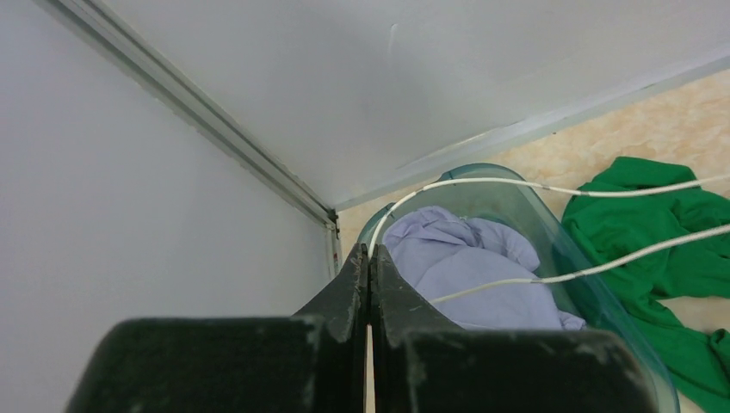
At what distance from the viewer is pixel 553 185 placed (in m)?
0.53

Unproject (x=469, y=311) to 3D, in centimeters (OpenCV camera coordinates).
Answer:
(11.0, 11.7, 41.3)

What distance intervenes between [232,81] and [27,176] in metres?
0.25

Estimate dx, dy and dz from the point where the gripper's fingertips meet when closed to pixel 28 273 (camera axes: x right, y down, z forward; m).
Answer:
(-0.243, 0.028, 0.112)

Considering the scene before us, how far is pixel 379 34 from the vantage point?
0.45 m

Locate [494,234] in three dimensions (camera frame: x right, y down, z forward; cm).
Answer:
(16.7, 3.8, 50.3)

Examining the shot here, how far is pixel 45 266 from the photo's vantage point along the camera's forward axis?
272mm

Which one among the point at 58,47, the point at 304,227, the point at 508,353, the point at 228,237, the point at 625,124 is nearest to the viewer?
the point at 508,353

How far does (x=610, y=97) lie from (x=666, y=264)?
283mm

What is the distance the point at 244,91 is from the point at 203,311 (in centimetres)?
27.6

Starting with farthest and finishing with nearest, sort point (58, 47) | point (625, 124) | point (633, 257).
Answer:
point (625, 124) > point (633, 257) > point (58, 47)

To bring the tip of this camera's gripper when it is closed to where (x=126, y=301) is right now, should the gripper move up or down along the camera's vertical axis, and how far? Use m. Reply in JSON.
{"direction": "down", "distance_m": 0.063}

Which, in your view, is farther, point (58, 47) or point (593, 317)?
point (593, 317)

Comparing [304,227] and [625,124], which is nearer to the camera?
[625,124]

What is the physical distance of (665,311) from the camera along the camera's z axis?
14.78 inches

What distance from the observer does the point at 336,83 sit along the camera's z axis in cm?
49.5

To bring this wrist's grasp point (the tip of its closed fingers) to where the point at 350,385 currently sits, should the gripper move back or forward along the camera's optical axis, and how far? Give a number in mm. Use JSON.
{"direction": "back", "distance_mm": 95}

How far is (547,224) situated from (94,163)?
1.526 ft

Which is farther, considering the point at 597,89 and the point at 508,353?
the point at 597,89

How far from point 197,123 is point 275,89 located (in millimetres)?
109

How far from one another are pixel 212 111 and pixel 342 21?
203 mm

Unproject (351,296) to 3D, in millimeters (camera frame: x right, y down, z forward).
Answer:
(-5, 22, 92)

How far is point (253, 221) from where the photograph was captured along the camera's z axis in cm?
52.3

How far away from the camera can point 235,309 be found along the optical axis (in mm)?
434

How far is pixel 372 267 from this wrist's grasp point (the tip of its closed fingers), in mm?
31

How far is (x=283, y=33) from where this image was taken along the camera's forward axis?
0.43 metres

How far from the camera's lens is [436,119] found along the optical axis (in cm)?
57.4
